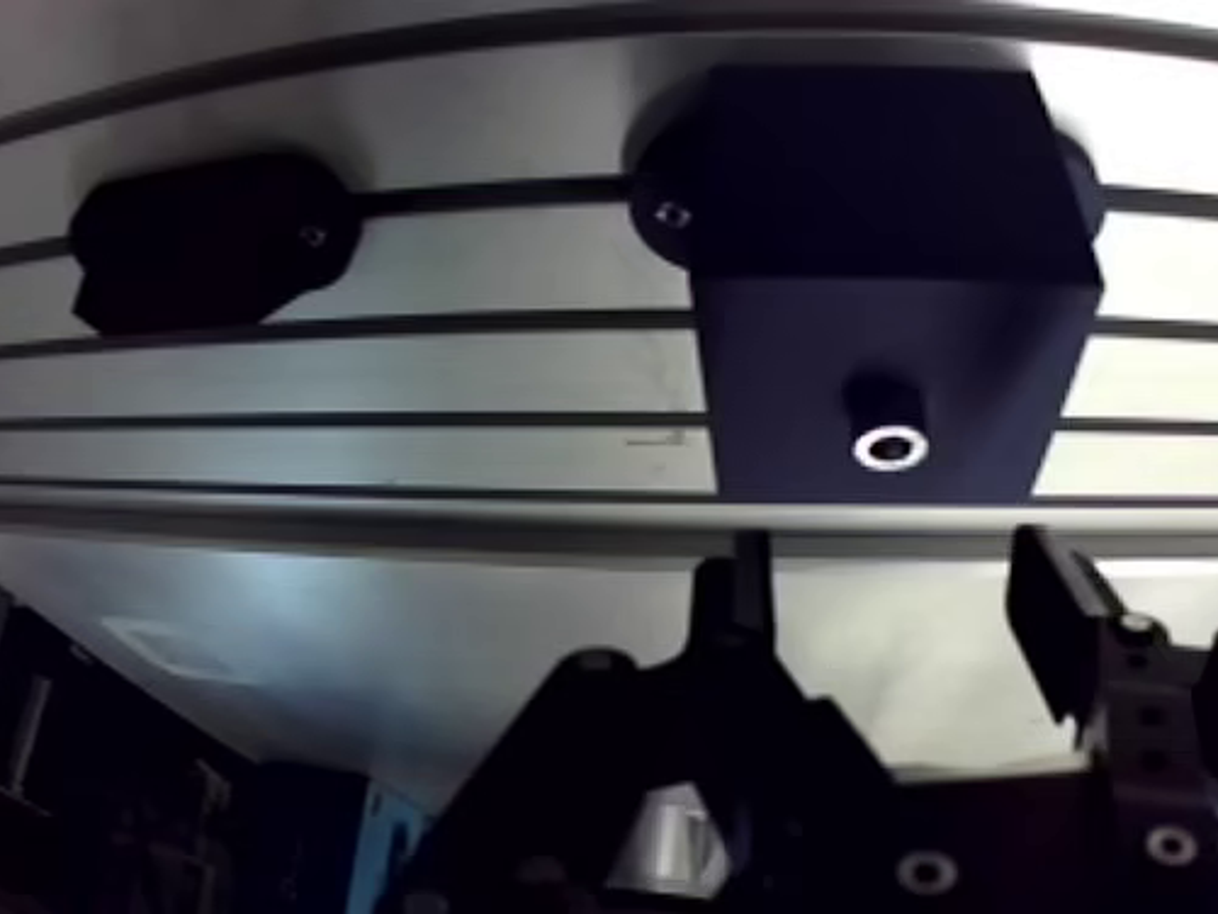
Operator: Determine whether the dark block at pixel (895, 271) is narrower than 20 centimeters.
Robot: yes
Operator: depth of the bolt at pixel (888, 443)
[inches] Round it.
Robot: 7 inches
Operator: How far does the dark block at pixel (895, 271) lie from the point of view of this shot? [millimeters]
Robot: 158 millimeters
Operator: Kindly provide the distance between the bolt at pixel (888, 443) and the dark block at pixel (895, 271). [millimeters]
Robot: 42 millimeters
